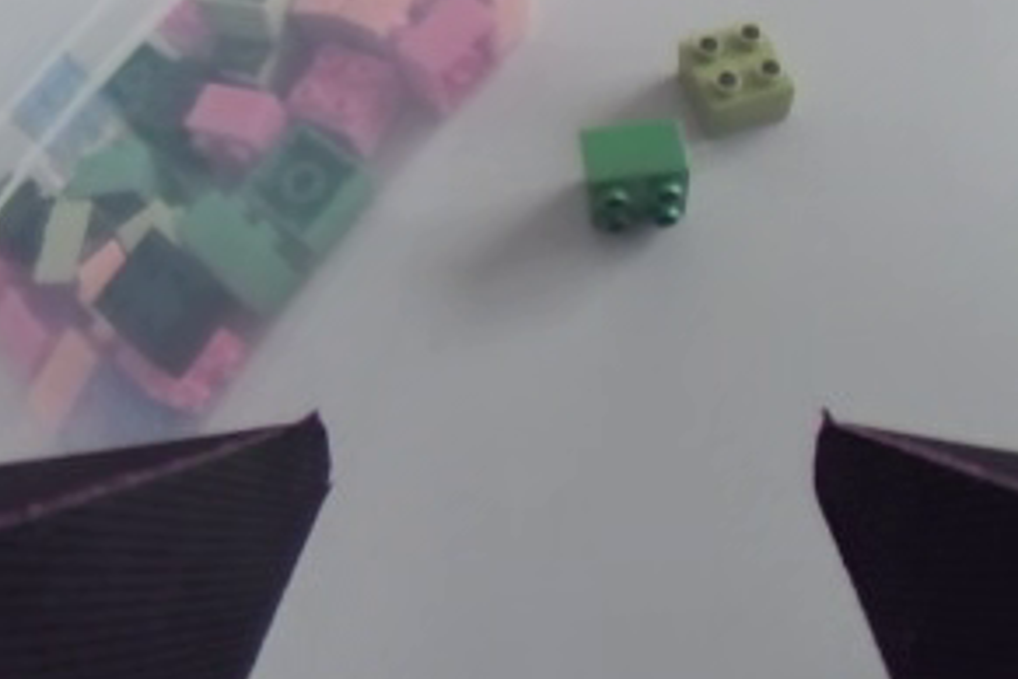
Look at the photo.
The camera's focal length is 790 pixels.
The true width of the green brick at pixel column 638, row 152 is 31 mm.
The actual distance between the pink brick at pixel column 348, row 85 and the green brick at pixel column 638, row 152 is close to 88 mm.
